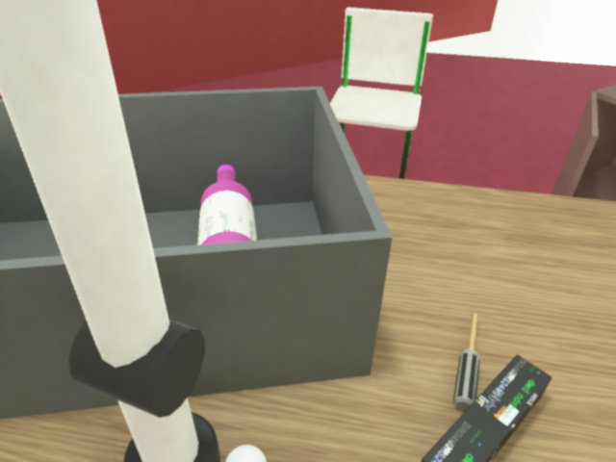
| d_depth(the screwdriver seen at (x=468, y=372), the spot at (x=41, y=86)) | 345 millimetres |
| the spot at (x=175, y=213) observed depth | 849 millimetres |
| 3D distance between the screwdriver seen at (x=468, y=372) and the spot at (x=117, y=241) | 448 millimetres |
